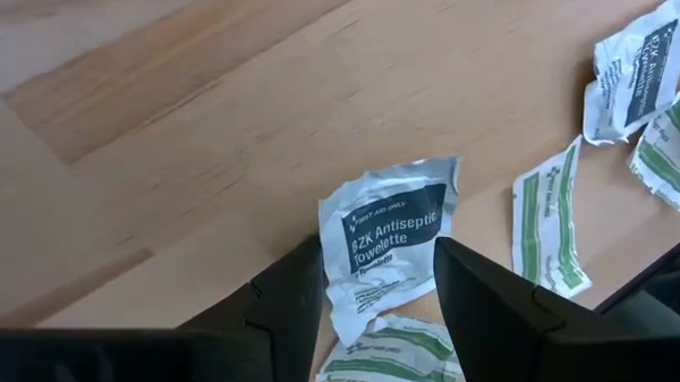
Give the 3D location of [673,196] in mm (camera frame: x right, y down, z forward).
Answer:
(154, 3, 166)

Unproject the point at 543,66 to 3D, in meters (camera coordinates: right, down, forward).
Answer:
(0.058, -0.036, 0.103)

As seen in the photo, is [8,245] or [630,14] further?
[630,14]

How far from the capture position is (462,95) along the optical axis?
9.7 cm

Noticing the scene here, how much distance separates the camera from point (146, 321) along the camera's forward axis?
3.57 inches

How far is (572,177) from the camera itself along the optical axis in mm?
131

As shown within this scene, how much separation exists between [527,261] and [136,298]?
135mm

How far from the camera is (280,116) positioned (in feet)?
0.264

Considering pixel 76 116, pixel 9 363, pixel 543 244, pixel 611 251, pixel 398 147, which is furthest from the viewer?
pixel 611 251

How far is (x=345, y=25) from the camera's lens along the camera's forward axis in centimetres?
7.7

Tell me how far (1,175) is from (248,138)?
0.144 ft

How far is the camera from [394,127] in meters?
0.093

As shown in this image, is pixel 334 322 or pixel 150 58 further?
pixel 334 322

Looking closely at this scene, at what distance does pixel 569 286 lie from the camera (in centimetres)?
16.5

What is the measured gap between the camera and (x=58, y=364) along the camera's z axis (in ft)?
0.117

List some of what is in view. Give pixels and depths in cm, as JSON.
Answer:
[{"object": "green-white strip", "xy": [546, 213], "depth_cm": 13.4}, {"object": "white antiseptic towelette packet", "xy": [390, 242], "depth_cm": 10.0}]

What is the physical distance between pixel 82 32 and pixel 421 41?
0.220ft
